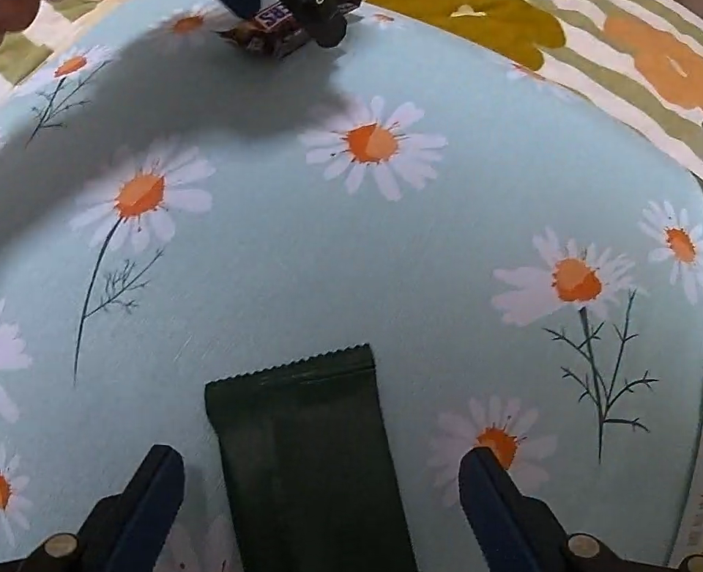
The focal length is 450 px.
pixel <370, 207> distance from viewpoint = 0.175 m
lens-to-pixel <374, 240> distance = 0.168 m
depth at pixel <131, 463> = 0.132 m
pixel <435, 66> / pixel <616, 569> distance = 0.226 m
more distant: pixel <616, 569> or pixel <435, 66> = pixel <435, 66>
